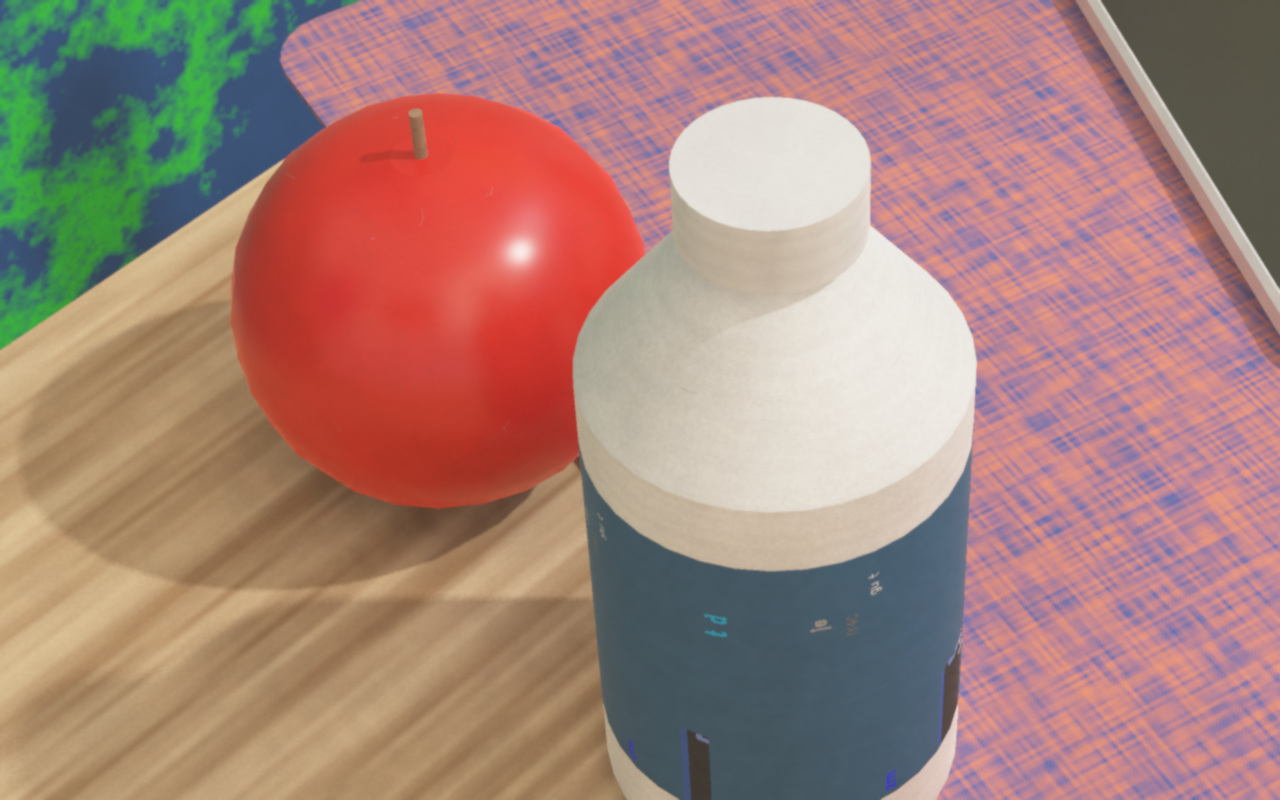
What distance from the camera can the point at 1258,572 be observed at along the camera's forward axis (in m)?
0.538

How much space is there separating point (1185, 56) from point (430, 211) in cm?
20.6

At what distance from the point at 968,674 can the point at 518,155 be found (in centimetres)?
12.8

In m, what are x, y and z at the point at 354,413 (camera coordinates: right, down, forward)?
(-0.052, 0.002, 0.516)

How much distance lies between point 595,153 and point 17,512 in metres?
0.154

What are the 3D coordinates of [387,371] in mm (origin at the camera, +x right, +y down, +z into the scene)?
(-46, -5, 510)

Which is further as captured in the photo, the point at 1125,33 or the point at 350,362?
the point at 1125,33

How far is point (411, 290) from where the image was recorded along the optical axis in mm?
507

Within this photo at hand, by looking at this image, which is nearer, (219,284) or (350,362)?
(350,362)

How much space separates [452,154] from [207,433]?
0.097 meters

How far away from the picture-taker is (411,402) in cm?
51.2

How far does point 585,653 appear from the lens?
1.754 feet

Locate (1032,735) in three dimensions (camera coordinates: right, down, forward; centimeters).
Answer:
(7.2, 6.1, 51.4)

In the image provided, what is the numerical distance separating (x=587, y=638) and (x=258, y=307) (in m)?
0.089

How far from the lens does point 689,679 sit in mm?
462

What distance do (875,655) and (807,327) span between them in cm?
6.5

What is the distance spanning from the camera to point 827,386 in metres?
0.424

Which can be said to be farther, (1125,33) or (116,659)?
(1125,33)

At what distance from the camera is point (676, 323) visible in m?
0.428

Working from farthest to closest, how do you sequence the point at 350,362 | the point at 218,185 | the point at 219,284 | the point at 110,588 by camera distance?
the point at 218,185
the point at 219,284
the point at 110,588
the point at 350,362

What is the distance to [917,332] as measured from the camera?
434 mm

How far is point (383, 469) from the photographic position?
1.719ft

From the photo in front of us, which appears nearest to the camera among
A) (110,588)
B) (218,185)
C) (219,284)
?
(110,588)
